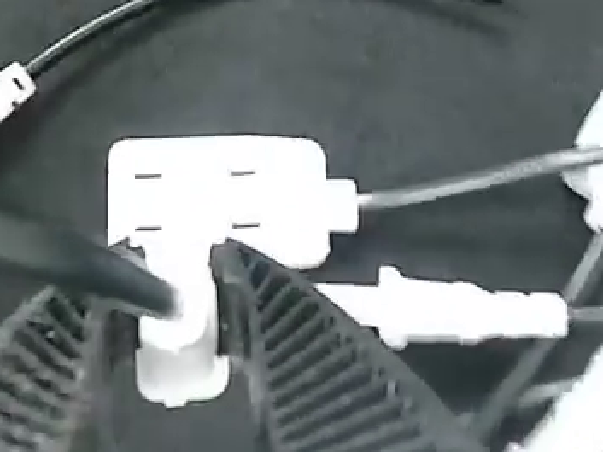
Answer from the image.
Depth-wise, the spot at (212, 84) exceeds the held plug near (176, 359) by 0.077 metres.
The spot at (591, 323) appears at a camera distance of 0.186 metres.
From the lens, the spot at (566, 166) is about 0.182 metres away.
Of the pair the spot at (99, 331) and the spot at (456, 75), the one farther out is the spot at (456, 75).
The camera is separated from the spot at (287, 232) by 0.175 metres.
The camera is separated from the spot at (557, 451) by 0.175 metres.
